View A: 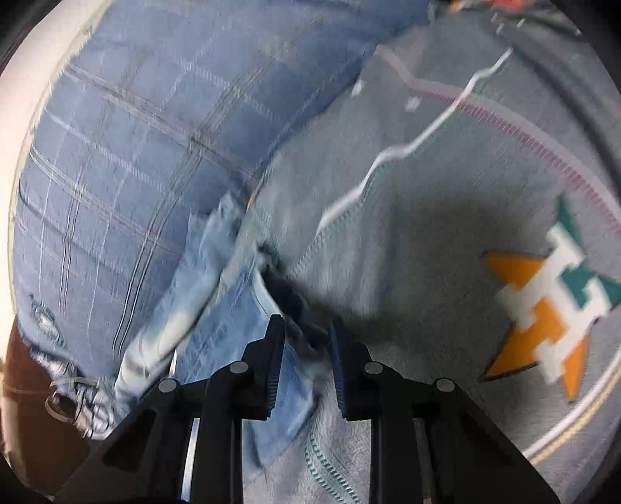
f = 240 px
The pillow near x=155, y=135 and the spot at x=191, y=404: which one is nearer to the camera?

the spot at x=191, y=404

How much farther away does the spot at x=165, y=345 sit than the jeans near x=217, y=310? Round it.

4 cm

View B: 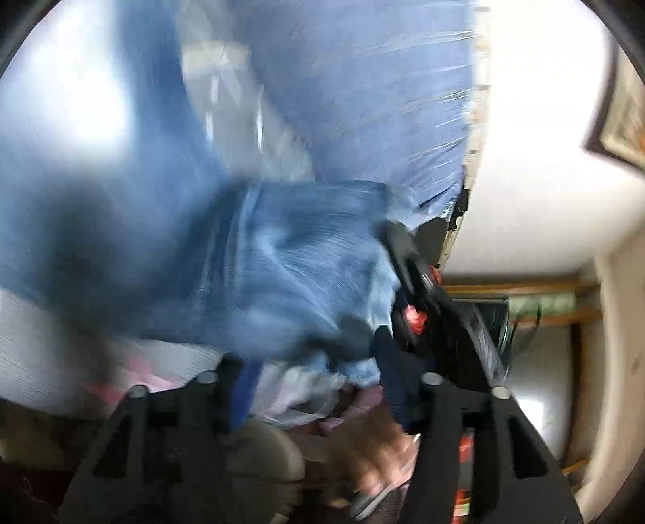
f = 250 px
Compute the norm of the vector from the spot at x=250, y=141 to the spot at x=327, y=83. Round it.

18 cm

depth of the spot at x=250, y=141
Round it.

30 cm

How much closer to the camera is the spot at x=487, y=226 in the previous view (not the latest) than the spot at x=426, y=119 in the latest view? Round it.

33 cm

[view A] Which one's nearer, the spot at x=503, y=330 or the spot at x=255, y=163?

the spot at x=503, y=330

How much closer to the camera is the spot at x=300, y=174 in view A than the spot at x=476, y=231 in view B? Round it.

96 cm

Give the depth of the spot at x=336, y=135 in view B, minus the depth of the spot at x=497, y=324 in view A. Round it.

36 cm

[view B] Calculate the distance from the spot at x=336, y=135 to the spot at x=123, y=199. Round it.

40 cm

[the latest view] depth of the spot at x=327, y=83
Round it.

34 cm

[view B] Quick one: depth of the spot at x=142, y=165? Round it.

14 cm

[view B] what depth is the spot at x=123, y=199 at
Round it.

14 cm

